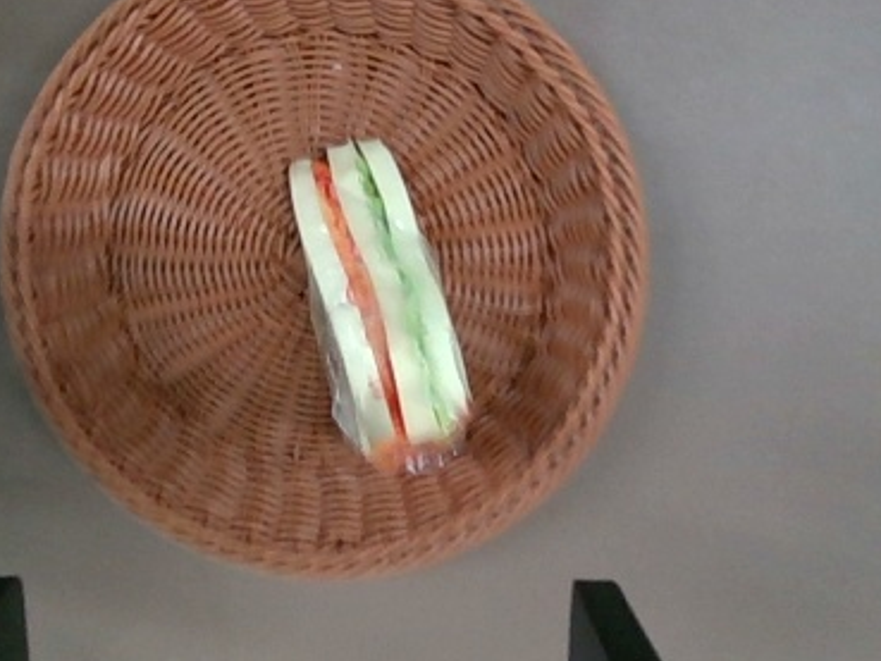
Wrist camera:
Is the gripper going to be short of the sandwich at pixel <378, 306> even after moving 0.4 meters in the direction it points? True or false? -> False
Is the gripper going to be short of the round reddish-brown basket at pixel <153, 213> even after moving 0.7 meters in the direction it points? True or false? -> False
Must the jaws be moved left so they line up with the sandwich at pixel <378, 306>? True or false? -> False
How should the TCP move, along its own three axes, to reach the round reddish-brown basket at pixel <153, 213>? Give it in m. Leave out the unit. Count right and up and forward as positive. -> [-0.095, 0.043, 0.308]
